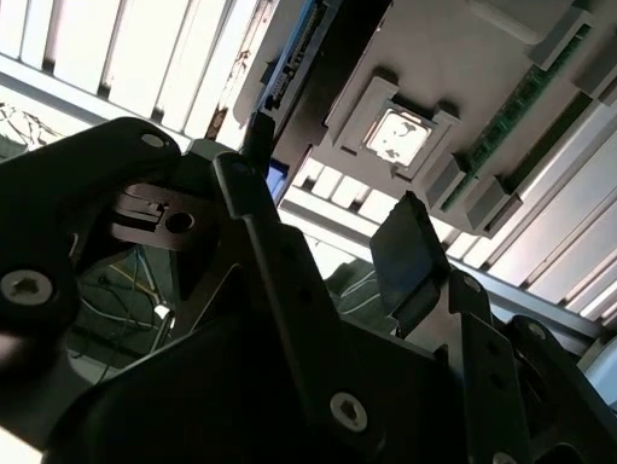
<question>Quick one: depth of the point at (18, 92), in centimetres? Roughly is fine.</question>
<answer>33 cm.</answer>
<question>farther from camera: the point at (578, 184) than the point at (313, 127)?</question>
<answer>Yes.</answer>
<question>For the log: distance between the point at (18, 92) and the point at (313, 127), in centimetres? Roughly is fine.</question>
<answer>27 cm.</answer>
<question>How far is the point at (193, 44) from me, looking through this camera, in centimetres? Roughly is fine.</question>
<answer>30 cm.</answer>
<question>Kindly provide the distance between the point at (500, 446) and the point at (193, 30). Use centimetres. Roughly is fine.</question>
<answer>30 cm.</answer>
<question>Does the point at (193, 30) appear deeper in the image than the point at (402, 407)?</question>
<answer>Yes.</answer>
